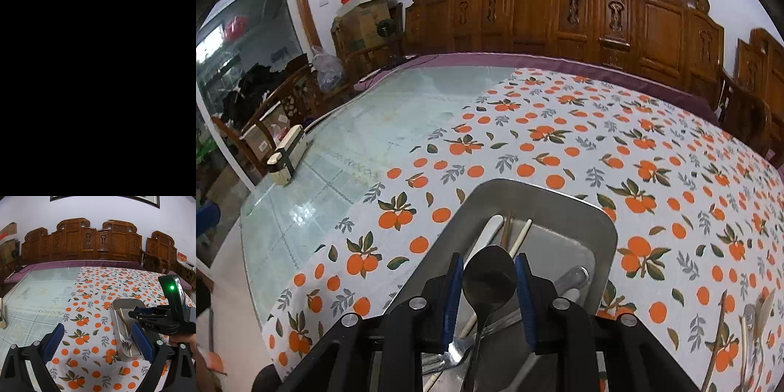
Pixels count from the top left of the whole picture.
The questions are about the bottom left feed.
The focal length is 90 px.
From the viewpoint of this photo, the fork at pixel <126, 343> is 241 mm away.
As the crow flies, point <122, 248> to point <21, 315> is 1389 mm.
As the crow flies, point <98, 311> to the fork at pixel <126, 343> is 158 mm.
